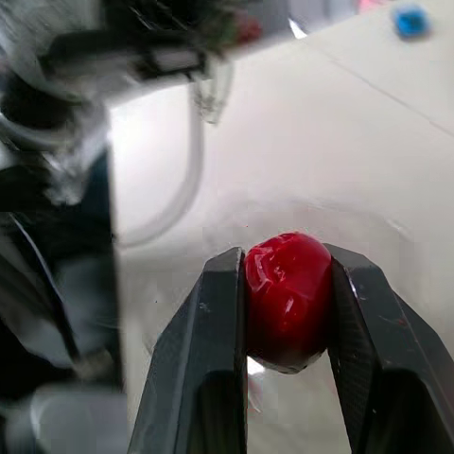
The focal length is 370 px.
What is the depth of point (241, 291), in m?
0.07
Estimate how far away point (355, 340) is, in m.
0.07
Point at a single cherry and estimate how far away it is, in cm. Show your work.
Pixel: (288, 297)
Endpoints: (287, 233), (291, 373)
Apparent size = √((291 − 287)² + (373 − 233)²) = 140 px
True size ≈ 3.1 cm
Distance from the camera = focal length × true size ÷ apparent size = 370 × 3.1 ÷ 140 = 8.2 cm
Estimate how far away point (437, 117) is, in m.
0.43
